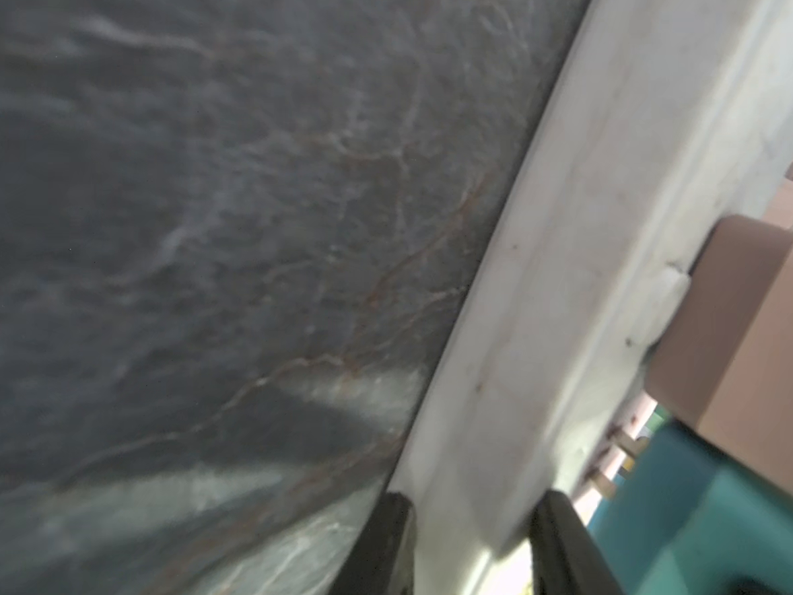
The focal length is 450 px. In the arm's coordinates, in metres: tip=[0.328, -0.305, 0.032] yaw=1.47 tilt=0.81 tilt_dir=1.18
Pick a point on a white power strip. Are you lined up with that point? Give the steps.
White power strip: pixel (693, 86)
Where the gripper would land if lowered vertically: (463, 515)
Gap right in the picture ≈ 0.040 m
Gap up in the picture ≈ 0.075 m
Picture right, in the arm's axes = (cos(yaw), sin(yaw)) = (cos(1.47), sin(1.47)) = (0.101, 0.995)
Picture up, in the arm's axes = (-sin(yaw), cos(yaw)) = (-0.995, 0.101)
Move = gap right · picture right + gap up · picture up = 0.040 · (0.101, 0.995) + 0.075 · (-0.995, 0.101) = (-0.071, 0.047) m
Target = tip + move = (0.328, -0.305) + (-0.071, 0.047) = (0.257, -0.258) m
Distance to move = √((-0.071)² + 0.047²) = 0.085 m
Lined up (within 0.02 m)? 0.085 ≥ 0.02, so no
